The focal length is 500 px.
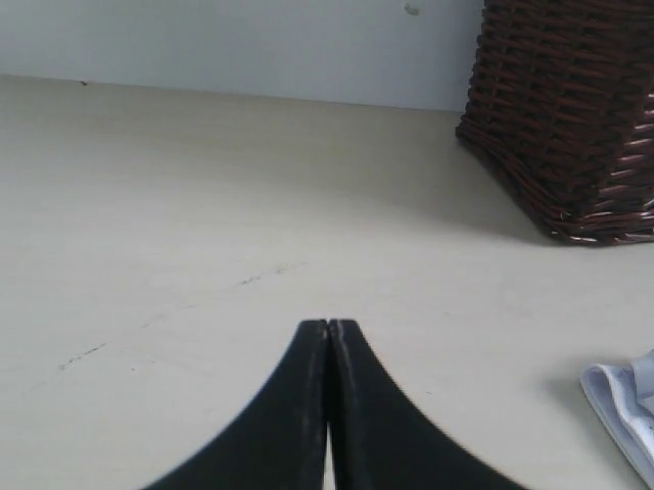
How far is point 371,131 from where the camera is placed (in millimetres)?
621

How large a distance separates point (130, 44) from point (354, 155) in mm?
324

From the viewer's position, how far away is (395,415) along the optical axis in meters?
0.076

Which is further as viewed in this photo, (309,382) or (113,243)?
(113,243)

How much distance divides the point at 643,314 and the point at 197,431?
33.3 centimetres

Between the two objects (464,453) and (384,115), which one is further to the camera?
(384,115)

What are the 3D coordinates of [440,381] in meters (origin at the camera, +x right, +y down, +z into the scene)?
(0.074, 0.101, 0.322)

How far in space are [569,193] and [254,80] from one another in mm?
414

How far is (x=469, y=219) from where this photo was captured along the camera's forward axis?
0.480 meters

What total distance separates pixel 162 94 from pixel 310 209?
1.014ft

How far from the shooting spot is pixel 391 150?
583 millimetres

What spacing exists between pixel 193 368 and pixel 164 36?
469 millimetres

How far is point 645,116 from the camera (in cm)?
38.1

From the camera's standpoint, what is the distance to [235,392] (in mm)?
302

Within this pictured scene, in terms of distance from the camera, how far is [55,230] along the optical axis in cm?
41.1

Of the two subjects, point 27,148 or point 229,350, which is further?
point 27,148

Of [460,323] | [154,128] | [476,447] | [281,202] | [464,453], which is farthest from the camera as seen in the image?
[154,128]

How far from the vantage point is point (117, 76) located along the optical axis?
662mm

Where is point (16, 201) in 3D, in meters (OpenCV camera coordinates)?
(-0.265, -0.018, 0.437)

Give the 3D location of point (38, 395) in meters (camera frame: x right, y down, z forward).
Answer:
(-0.164, 0.099, 0.290)

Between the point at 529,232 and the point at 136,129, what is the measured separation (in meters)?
0.429

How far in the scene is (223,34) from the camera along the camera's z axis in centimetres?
63.1

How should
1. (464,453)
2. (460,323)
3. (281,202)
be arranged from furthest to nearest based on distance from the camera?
(281,202), (460,323), (464,453)
